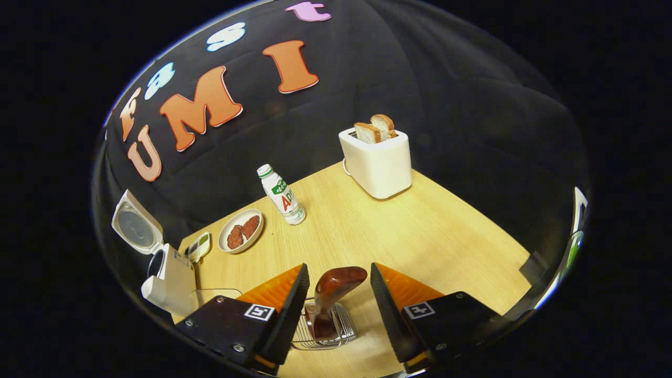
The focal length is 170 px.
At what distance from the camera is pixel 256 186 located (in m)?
0.686

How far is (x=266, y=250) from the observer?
15.23 inches

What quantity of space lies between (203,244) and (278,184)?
485 millimetres

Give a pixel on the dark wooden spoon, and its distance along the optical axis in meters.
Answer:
(336, 286), 0.087 meters

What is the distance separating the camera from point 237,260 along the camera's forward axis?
0.381 meters

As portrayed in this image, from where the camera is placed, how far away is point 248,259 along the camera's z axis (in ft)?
1.233

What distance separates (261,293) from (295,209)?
0.337 m

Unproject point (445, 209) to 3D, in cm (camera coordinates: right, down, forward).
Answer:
(24.3, 4.2, 32.1)

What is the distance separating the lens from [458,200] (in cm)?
32.4

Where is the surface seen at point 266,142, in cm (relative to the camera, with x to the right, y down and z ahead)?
(-27.9, -22.5, 59.6)

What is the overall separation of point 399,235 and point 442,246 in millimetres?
92

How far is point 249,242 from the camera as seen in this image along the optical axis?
407 millimetres

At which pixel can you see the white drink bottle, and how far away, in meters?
(282, 195), 0.380 meters

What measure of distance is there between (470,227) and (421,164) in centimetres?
63.9

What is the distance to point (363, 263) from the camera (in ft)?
0.937

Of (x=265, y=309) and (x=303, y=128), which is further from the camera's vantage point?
(x=303, y=128)

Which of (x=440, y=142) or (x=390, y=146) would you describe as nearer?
(x=390, y=146)

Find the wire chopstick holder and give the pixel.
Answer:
[346,325]

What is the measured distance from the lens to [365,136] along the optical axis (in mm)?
366

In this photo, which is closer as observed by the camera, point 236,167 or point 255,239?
point 255,239
